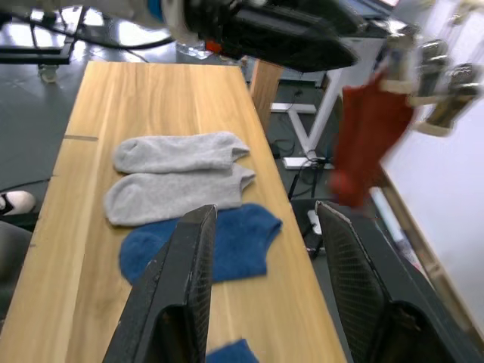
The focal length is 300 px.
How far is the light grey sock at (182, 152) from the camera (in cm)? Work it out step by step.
Actual size: about 19.0 cm
Edge pixels: (114, 157), (248, 149)
Size in the image = sqrt((248 - 114)^2 + (157 - 149)^2) = 134 px
Depth = focal length * actual size / size in the image = 300 * 19.0 / 134 = 42.5 cm
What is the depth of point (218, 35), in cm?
17.9
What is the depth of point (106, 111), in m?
0.48
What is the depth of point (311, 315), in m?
0.31
